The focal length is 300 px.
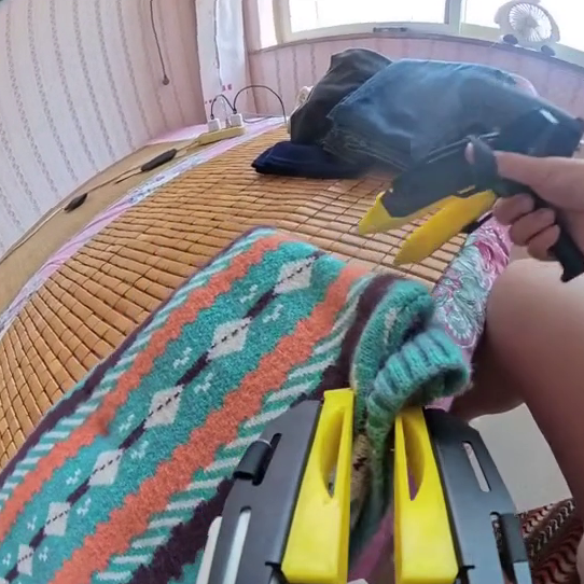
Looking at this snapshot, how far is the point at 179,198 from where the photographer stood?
2.450 ft

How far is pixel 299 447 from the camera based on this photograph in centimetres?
8.2

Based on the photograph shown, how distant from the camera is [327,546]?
51 millimetres

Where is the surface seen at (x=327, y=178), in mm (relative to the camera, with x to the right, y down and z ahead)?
(63, -246, 650)

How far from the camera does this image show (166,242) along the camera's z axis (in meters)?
0.584

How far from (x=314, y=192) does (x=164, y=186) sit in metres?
0.493

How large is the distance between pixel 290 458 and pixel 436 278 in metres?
0.353

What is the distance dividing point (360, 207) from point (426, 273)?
0.674 ft

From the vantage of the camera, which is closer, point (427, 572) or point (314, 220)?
point (427, 572)

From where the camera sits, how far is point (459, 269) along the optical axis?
1.242 ft

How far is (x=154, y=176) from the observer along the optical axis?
3.220 ft

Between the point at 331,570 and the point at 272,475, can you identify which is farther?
the point at 272,475

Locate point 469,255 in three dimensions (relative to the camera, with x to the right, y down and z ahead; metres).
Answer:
(0.252, -0.067, 0.401)

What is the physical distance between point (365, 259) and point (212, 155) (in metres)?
0.777

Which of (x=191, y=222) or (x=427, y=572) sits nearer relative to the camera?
(x=427, y=572)

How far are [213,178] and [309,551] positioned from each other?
0.851 metres

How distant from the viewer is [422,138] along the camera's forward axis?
20.53 inches

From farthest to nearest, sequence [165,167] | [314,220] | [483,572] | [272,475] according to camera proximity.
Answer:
1. [165,167]
2. [314,220]
3. [272,475]
4. [483,572]

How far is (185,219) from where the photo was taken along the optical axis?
64.2 cm

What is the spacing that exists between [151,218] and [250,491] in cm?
75.2

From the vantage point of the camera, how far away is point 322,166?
64.7 centimetres

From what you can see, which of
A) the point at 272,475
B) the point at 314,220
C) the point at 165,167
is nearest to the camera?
the point at 272,475

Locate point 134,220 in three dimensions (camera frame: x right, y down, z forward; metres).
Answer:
(-0.394, -0.195, 0.733)
